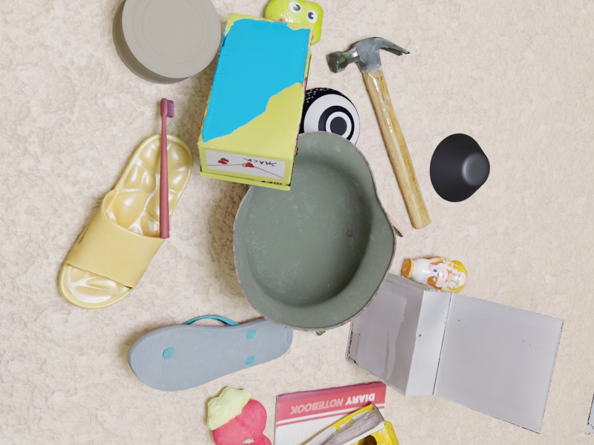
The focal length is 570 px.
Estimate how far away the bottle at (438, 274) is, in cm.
99.5
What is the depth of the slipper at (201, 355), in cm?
85.0
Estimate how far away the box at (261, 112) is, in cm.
73.7
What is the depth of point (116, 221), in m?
0.716
